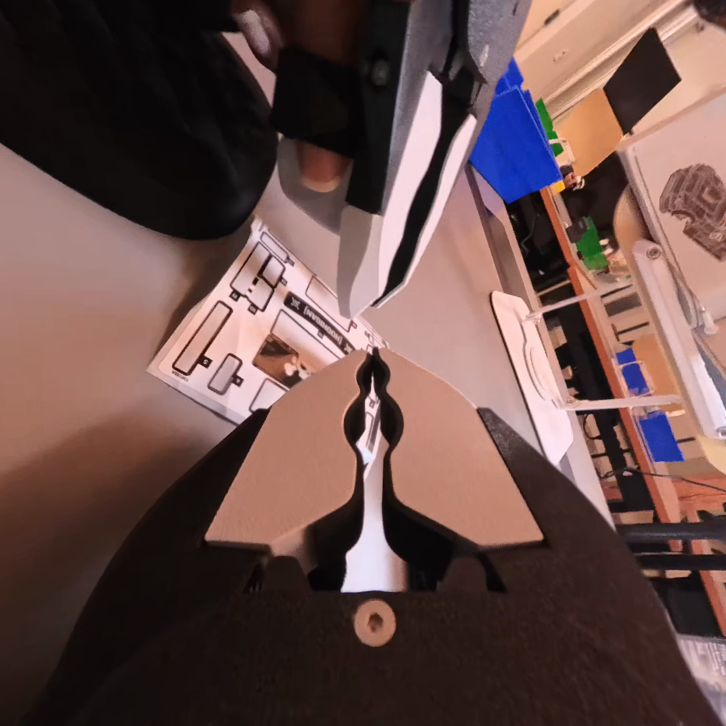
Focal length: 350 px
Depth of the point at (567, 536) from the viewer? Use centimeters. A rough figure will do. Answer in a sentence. The range from the camera to the point at (567, 536) is 6 cm.
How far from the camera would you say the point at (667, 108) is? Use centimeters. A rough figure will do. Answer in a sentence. From the lens, the point at (667, 108) is about 351 cm away.
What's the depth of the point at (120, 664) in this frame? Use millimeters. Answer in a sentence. The point at (120, 664) is at a depth of 48 mm.
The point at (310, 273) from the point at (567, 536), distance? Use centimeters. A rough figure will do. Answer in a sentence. The vector from the point at (310, 273) to the point at (567, 536) has a length of 18 cm.
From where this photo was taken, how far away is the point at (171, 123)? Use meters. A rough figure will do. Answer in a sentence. The point at (171, 123) is at a depth of 0.14 m.
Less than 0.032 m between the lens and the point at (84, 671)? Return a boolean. false
